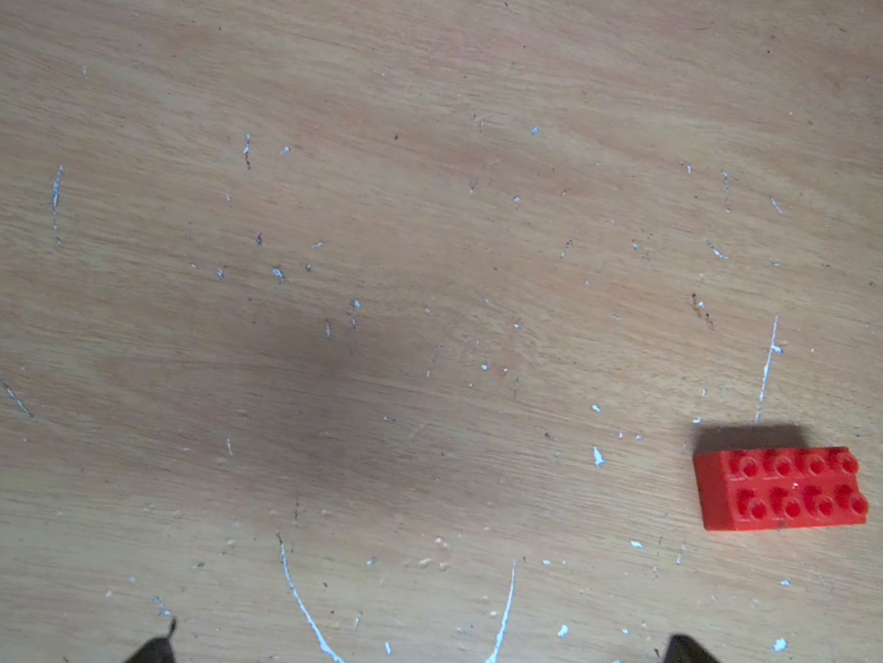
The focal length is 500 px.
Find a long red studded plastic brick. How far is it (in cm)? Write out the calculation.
Pixel: (759, 488)
Edge pixels: (699, 493), (856, 484)
Size in the image = √((856 − 699)² + (493 − 484)²) = 157 px
Actual size ≈ 6.8 cm
Distance from the camera = focal length × actual size / size in the image = 500 × 6.8 / 157 = 21.7 cm
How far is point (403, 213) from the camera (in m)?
0.25
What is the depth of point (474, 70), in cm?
27.4
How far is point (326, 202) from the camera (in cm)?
24.2
